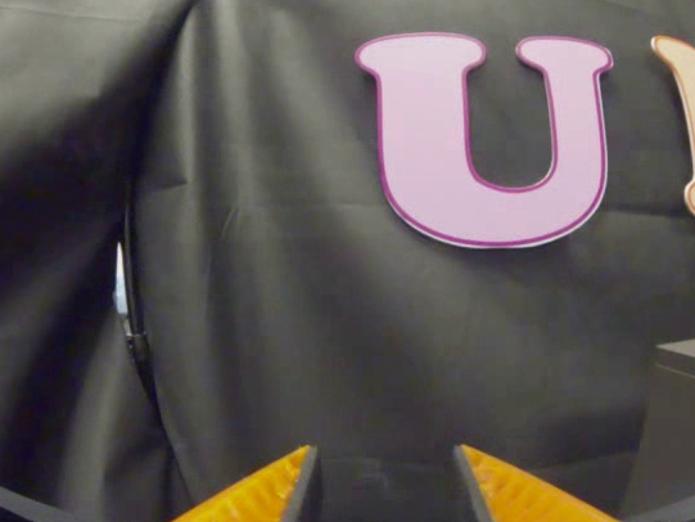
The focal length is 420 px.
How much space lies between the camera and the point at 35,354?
0.288 m

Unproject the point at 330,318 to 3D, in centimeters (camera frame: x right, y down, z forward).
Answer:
(-1.9, 7.1, 45.4)

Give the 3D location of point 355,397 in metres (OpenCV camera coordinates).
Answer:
(0.006, 0.175, 0.448)

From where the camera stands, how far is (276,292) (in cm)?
45.3

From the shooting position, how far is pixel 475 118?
0.429 m

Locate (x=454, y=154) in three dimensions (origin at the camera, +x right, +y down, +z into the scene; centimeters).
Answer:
(11.3, -13.3, 43.4)

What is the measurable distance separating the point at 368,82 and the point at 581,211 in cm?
29.5

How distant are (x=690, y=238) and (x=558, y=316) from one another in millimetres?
220

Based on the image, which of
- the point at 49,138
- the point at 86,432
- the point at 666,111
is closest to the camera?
the point at 49,138

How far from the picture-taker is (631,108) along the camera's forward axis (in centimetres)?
39.2

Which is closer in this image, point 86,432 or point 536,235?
point 86,432

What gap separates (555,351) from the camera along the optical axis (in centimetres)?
42.9

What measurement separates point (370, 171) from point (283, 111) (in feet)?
0.435

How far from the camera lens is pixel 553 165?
0.417 metres

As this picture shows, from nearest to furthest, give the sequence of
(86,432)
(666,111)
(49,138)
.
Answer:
(49,138) → (86,432) → (666,111)

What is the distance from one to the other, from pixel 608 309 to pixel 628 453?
0.241 meters

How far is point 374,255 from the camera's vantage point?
45.2 centimetres

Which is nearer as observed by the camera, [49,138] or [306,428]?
[49,138]

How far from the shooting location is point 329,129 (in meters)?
0.455

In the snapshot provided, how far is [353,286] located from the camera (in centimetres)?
45.4

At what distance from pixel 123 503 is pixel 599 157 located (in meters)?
0.681

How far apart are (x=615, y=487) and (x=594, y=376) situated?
216 millimetres
